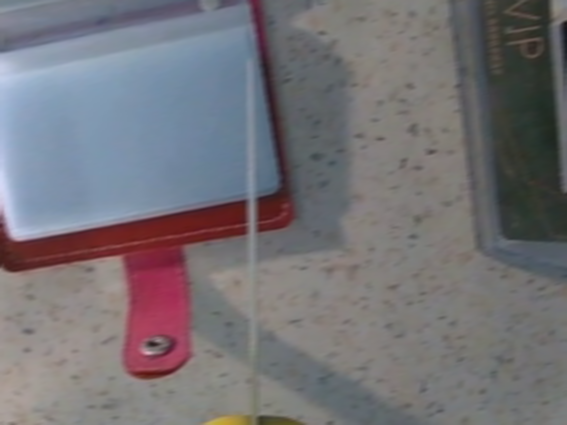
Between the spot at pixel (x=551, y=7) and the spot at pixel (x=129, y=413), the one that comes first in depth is the spot at pixel (x=551, y=7).
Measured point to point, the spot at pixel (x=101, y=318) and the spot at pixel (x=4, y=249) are 1.7 inches apart.
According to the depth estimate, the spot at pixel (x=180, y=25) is 8.1 inches from the camera.
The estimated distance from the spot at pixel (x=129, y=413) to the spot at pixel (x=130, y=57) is 5.2 inches.
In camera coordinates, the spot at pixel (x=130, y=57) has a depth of 8.1 inches.
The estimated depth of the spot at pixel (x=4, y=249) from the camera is 8.7 inches.
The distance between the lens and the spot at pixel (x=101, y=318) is 9.3 inches.
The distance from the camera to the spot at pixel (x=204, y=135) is 8.4 inches.
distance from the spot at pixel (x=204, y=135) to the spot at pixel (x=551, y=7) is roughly 4.4 inches
